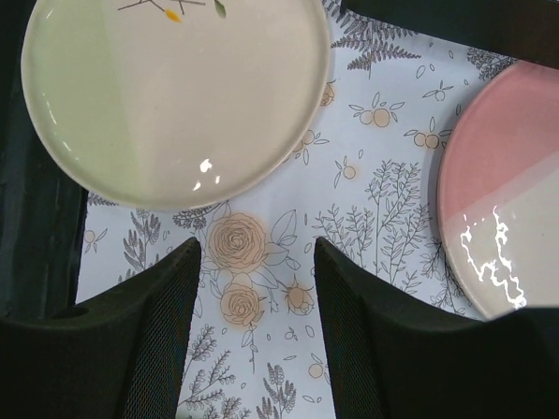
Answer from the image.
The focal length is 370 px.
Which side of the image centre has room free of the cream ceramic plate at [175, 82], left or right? right
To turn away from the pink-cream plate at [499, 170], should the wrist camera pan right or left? left
